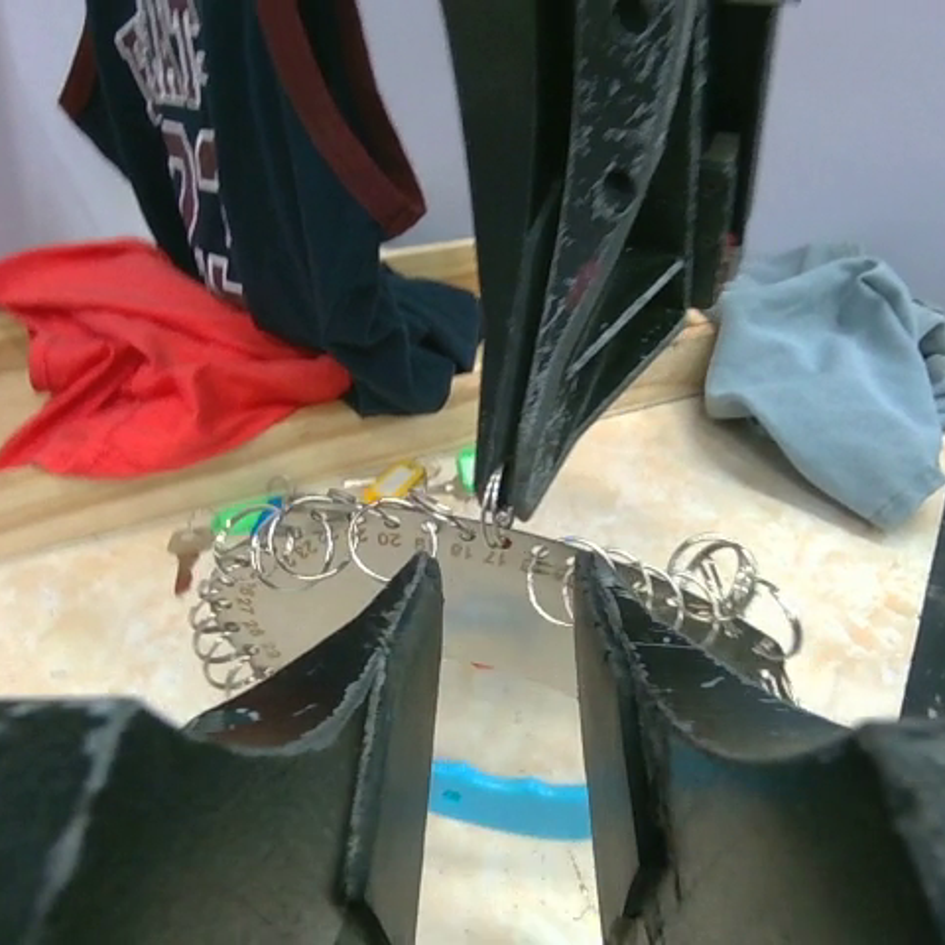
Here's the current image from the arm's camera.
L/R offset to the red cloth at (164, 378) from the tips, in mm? Left 195 mm
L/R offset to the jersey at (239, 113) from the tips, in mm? Left 126 mm
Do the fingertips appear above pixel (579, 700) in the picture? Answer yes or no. Yes
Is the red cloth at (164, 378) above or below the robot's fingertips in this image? Above
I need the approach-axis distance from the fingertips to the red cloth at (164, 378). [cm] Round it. 24 cm
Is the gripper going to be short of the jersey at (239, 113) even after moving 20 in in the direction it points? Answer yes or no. No
